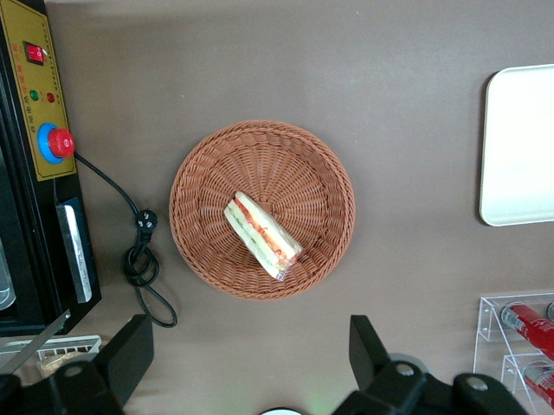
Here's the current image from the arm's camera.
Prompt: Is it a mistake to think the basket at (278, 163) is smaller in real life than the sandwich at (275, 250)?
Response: Yes

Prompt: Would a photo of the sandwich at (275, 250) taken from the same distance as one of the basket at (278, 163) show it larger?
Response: No

